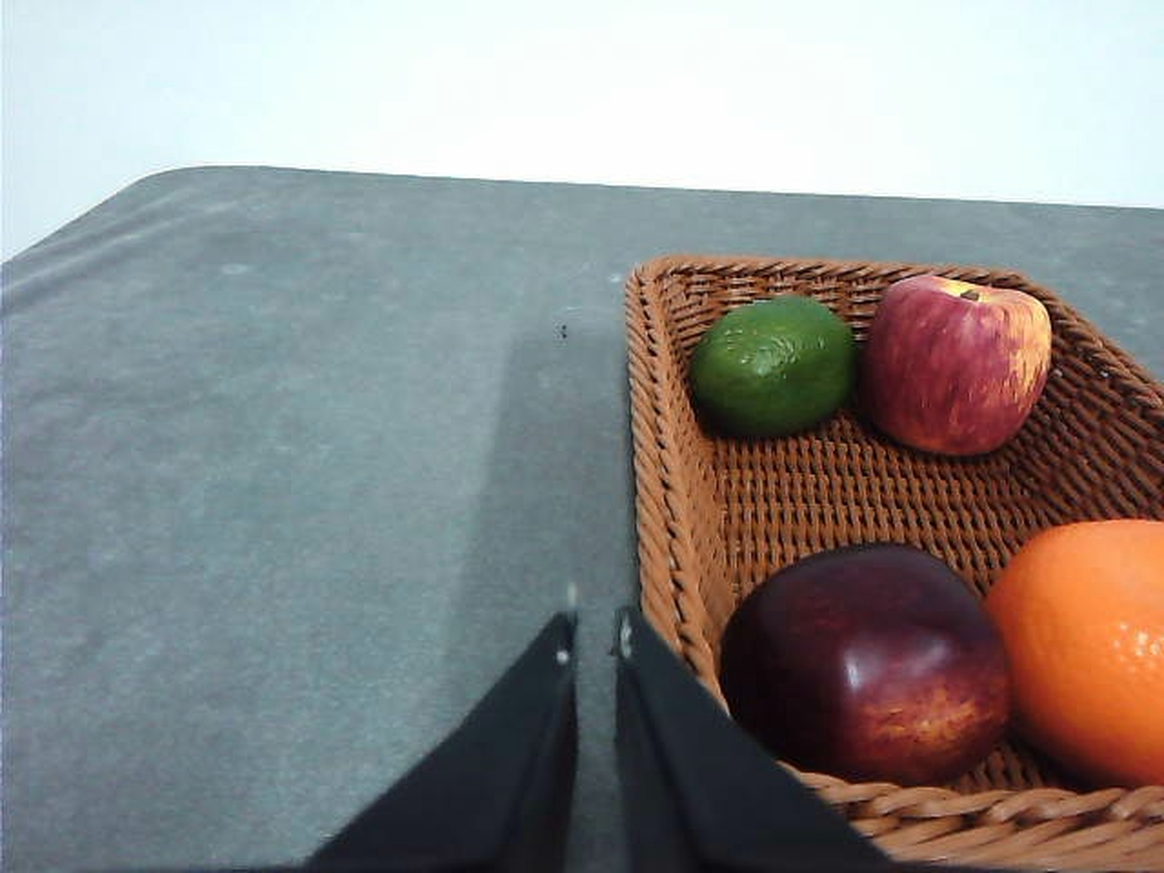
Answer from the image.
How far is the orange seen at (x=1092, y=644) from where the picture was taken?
20.1 cm
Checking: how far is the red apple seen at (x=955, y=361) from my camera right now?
31.9 cm
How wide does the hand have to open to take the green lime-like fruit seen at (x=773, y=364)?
7.2 cm
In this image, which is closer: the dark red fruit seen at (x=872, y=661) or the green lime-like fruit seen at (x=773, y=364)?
the dark red fruit
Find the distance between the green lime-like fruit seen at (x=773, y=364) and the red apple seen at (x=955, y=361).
6.8 cm
